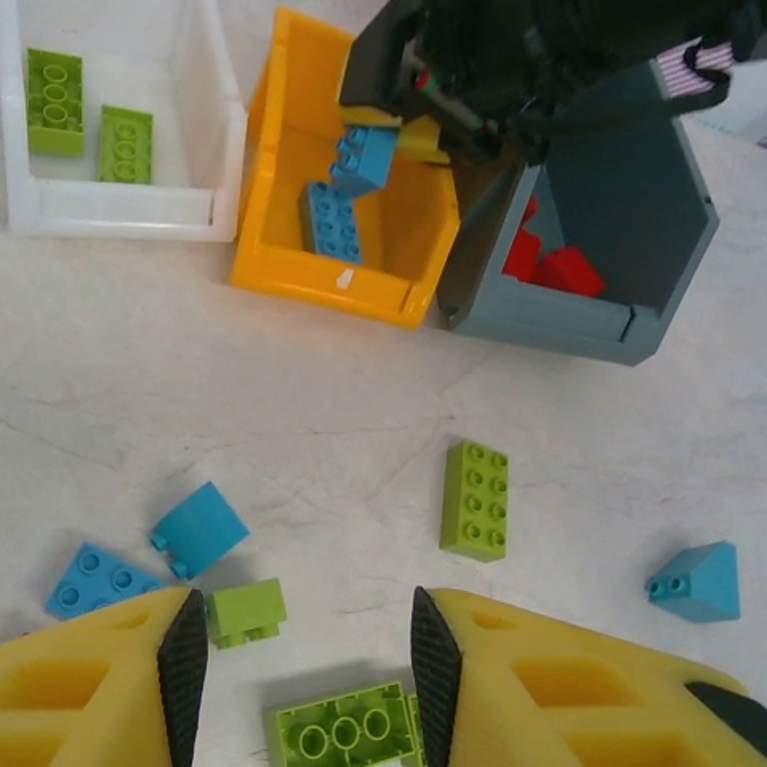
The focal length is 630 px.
Prompt: Should someone who says the green brick at pixel column 476, row 500 appears left of the gripper in the wrist camera view be corrected?
Response: Yes

Prompt: To place a cup beside the cyan slope on the side away from the green brick at pixel column 476, row 500, should it go left or right of the cyan slope in the image?
Response: Right

Prompt: Are both of these false from the camera's view: 'the cyan slope is right of the gripper' and 'the gripper is left of the cyan slope'?
Response: No

Prompt: Which half of the photo could be discarded by mistake without losing the part of the grey container at pixel column 602, row 327, right or left?
Response: Left

Prompt: If the gripper is at the image centre, which way, left or right, must it move in the image to get away from the blue plate at pixel column 95, row 578?
Response: Right

